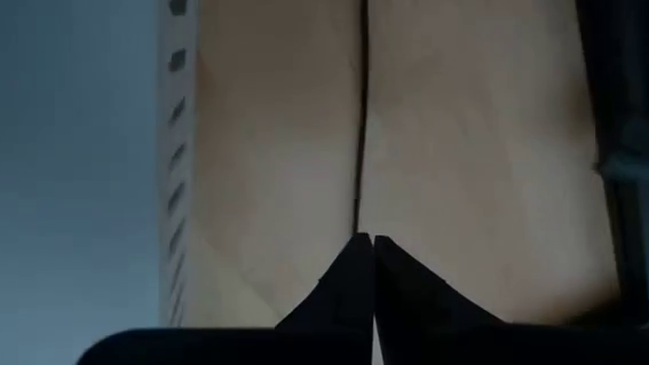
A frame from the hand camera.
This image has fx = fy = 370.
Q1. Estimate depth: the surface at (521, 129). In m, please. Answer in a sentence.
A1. From where the picture was taken, the surface at (521, 129) is about 0.157 m away.

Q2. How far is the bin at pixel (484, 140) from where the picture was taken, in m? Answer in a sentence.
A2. From the viewpoint of this photo, the bin at pixel (484, 140) is 0.157 m away.

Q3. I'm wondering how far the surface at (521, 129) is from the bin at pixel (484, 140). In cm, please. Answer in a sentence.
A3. A straight line from the bin at pixel (484, 140) to the surface at (521, 129) would be 1.7 cm long.

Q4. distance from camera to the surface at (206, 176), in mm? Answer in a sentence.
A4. The surface at (206, 176) has a depth from the camera of 148 mm.

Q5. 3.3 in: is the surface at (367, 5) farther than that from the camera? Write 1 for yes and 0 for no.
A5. 1

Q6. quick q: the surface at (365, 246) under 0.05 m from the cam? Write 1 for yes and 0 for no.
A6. 0

